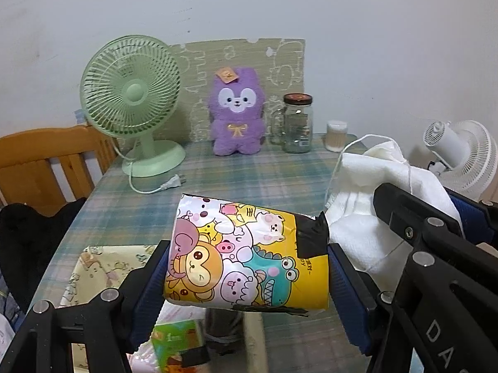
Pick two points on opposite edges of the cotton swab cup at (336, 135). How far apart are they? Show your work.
Physical size ≈ 8.2 cm
Edge pixels: (334, 152), (338, 120)
Size in pixels = √((338 − 334)² + (152 − 120)²) = 32 px
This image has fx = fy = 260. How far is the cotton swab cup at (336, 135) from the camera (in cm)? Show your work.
Depth = focal length × physical size ÷ size in pixels = 260 × 8.2 ÷ 32 = 66.6 cm
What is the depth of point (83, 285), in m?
0.218
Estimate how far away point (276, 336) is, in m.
0.251
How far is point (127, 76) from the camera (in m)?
0.414
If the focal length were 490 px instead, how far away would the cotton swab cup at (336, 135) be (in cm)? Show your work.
Depth = focal length × physical size ÷ size in pixels = 490 × 8.2 ÷ 32 = 125.6 cm
